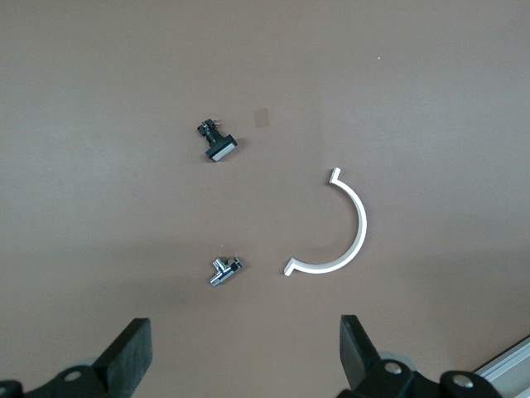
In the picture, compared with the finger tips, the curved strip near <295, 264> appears higher.
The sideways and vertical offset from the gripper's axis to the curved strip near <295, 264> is 55 millimetres to the right and 73 millimetres down.
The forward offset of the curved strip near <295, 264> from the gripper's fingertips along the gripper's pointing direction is 362 millimetres.
